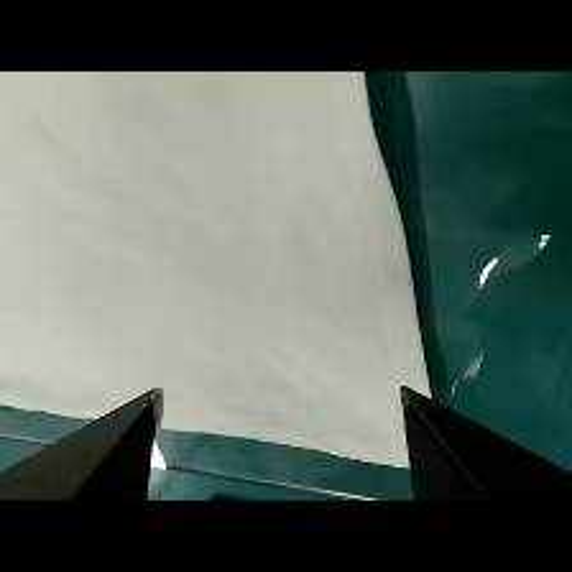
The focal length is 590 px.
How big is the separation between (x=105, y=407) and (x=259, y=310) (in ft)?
0.446

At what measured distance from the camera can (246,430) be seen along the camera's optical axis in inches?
11.73

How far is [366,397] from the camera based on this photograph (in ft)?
0.827

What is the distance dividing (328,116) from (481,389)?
118 mm

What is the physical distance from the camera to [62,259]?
0.286 metres

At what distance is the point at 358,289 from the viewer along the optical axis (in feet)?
0.737

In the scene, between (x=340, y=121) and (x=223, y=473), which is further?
(x=223, y=473)

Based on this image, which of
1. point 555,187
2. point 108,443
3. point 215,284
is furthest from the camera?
point 215,284

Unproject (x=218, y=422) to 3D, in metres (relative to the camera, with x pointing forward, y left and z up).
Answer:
(0.304, 0.016, -0.055)

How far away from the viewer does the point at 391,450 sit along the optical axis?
263 millimetres

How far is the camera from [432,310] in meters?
0.217

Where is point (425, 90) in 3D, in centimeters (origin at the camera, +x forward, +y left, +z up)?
(17.8, -5.4, 6.9)

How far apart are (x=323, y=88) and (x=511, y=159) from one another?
63 millimetres

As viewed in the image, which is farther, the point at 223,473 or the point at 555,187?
the point at 223,473

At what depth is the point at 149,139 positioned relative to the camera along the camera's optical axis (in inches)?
9.02

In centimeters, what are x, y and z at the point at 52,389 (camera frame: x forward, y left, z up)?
(35.3, 11.8, -4.3)

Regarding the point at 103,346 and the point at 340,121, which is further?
the point at 103,346

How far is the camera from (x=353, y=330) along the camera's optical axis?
0.774 feet

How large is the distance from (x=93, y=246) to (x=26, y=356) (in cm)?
10.8

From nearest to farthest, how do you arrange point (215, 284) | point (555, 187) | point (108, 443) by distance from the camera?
point (108, 443) < point (555, 187) < point (215, 284)

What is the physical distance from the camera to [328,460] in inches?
11.28

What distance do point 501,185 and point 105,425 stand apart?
0.454 feet

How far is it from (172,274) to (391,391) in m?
0.108
